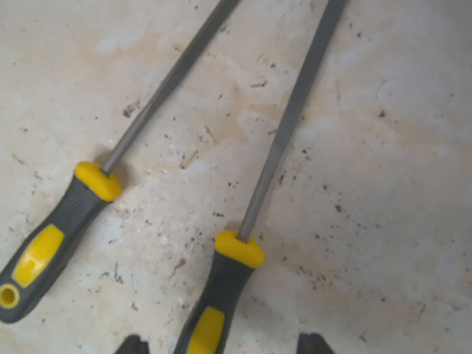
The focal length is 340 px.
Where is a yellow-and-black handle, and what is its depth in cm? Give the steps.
Pixel: (27, 276)
Edge pixels: (33, 230), (69, 257)
Apparent size = √((69 - 33)² + (257 - 230)²) = 45 px
True size ≈ 1.5 cm
Distance from the camera = focal length · true size / apparent size = 340 · 1.5 / 45 = 11.3 cm
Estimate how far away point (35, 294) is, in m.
0.115
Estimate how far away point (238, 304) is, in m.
0.120
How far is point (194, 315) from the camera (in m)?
0.112
